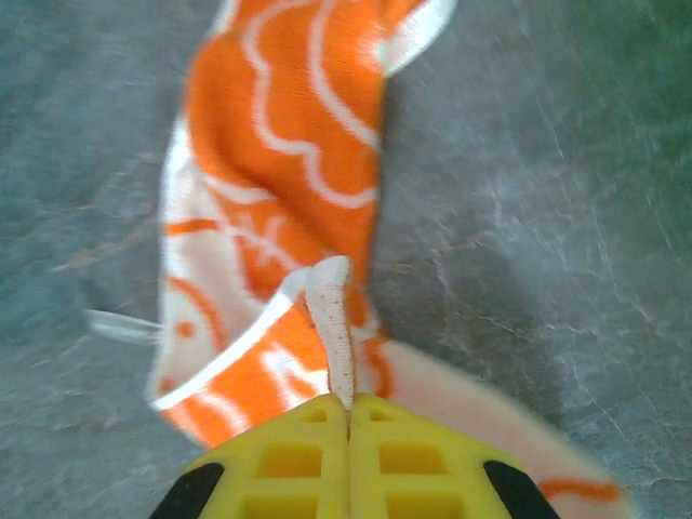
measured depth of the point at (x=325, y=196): 0.209 metres
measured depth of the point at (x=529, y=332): 0.190 metres
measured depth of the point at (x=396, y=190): 0.207 metres
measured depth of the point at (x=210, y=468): 0.062 metres
